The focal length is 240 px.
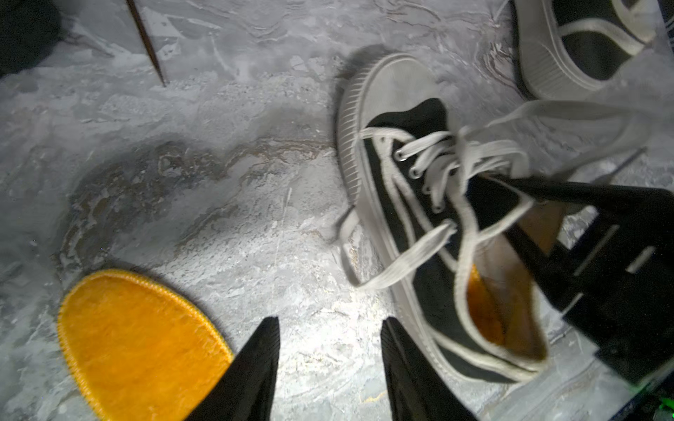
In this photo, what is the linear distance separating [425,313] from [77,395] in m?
0.23

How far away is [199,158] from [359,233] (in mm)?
137

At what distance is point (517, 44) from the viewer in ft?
0.83

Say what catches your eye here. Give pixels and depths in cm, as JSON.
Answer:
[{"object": "shoe", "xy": [401, 205], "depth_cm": 17.1}]

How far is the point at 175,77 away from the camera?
0.570 ft

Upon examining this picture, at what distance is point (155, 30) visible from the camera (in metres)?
0.17

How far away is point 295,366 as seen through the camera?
0.18m

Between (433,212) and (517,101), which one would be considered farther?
(517,101)

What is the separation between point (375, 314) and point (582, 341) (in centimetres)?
24.6

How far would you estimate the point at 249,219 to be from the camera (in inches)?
7.10

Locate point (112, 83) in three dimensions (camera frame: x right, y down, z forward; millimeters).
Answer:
(-153, -75, 164)

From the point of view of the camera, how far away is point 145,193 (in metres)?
0.17

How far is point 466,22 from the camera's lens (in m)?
0.24

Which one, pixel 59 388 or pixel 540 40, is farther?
pixel 540 40

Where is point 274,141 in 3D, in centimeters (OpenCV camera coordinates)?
(-4.5, -4.3, 18.8)

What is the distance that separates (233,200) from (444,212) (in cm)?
15.0

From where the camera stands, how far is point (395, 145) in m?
0.18

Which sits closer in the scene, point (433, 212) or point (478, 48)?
point (433, 212)
